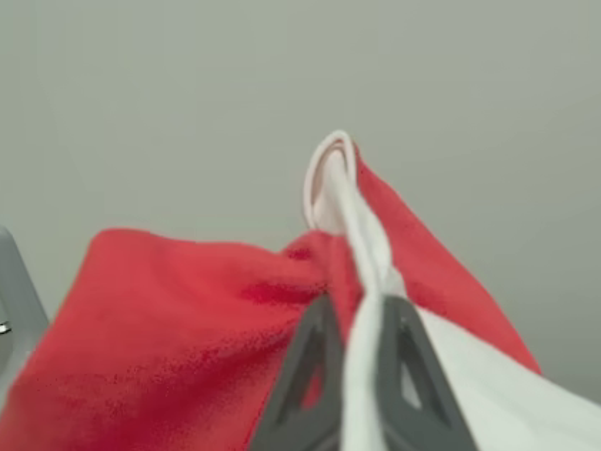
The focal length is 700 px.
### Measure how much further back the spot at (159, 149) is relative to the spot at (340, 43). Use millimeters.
115mm

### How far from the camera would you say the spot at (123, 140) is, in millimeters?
662mm

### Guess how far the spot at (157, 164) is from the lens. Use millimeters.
662mm

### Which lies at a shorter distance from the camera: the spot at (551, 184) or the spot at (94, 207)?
the spot at (551, 184)

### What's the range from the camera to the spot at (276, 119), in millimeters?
592mm

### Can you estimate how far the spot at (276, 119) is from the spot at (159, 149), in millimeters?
124mm

